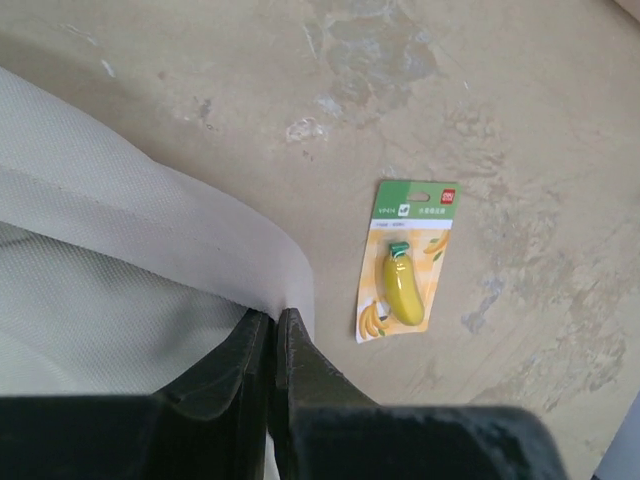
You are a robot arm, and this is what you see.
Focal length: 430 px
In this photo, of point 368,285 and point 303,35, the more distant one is point 368,285.
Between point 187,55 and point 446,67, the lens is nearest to point 187,55.
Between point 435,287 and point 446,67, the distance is 17.3 centimeters.
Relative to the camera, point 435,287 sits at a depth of 36.8 centimeters.
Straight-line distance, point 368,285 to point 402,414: 30.8 centimeters.
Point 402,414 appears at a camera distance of 3.3 centimeters.
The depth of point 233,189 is 26.8 centimeters.
